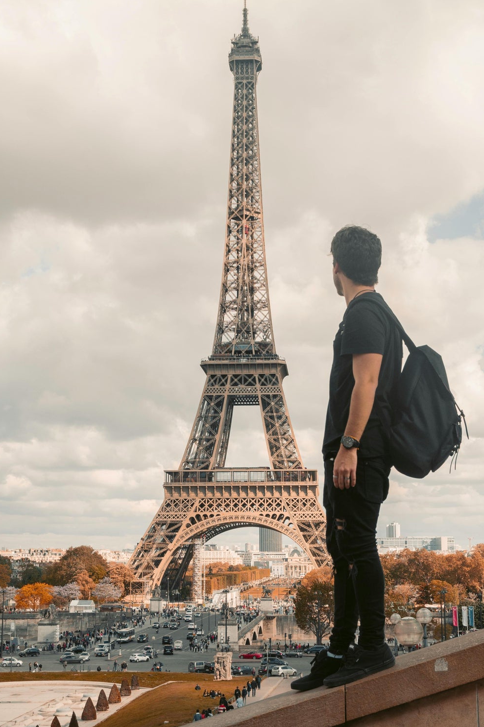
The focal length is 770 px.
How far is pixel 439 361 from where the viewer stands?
19.9ft

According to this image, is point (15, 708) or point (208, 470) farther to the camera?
point (208, 470)

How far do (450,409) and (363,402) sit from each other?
0.78m

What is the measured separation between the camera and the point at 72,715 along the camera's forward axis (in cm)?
3383

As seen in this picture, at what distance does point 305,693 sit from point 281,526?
69.8 metres

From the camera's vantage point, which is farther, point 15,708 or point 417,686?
point 15,708

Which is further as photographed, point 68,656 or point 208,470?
point 208,470

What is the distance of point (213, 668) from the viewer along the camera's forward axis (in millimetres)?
52049

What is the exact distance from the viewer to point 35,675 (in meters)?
49.8

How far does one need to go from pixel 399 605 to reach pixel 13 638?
37.5m

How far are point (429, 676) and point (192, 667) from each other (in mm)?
50634

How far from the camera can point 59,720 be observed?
35.6 metres

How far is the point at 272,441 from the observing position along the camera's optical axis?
77916 millimetres

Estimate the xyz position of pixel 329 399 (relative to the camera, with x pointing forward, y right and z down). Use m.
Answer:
(6.27, 0.72, 0.30)

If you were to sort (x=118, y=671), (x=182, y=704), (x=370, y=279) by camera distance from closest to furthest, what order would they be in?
(x=370, y=279) < (x=182, y=704) < (x=118, y=671)

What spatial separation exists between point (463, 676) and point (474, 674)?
0.08m

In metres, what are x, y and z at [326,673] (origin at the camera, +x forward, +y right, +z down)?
(6.08, 0.67, 2.46)

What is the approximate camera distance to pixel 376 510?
592 cm

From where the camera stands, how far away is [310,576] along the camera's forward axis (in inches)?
2904

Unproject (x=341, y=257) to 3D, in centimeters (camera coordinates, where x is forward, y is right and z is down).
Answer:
(648, 84, -89)

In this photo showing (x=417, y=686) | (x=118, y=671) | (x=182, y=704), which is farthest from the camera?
(x=118, y=671)

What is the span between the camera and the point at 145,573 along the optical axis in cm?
7406

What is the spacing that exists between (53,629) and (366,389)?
77995 mm
